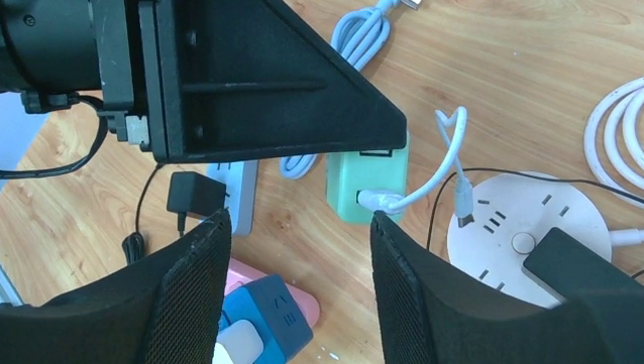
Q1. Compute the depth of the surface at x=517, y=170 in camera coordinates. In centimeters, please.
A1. The depth is 33.3cm.

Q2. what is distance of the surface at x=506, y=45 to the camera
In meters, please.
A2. 0.359m.

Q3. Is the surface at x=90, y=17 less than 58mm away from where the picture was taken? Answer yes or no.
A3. No.

